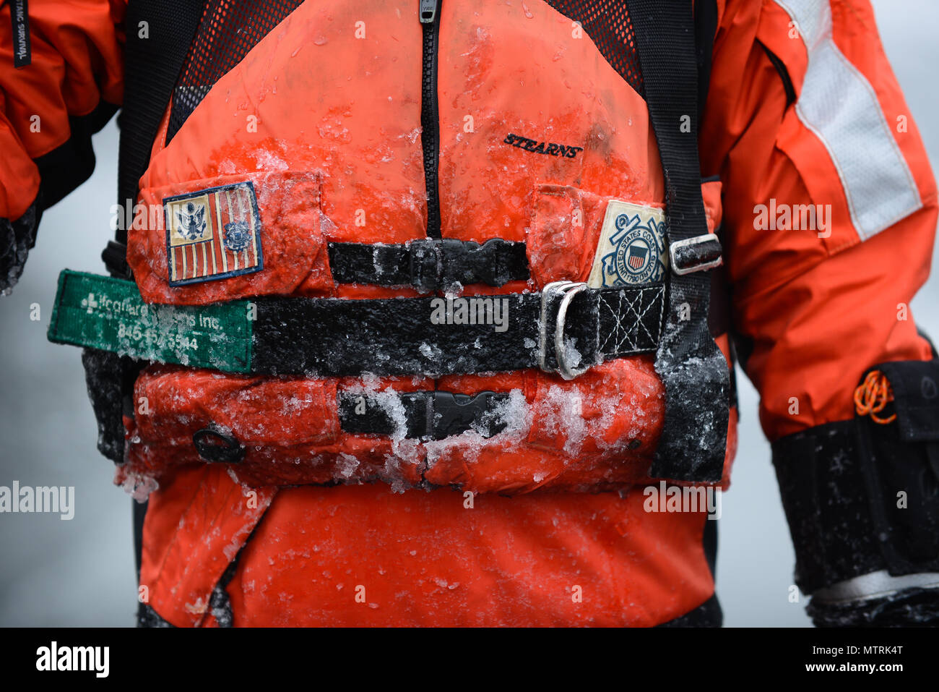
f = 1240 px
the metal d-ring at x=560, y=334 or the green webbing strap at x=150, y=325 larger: The green webbing strap
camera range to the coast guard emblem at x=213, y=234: 82.8 centimetres
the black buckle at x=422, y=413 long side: 11.1 centimetres
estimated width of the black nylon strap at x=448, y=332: 4.7 centimetres
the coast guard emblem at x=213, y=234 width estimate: 6.7 centimetres
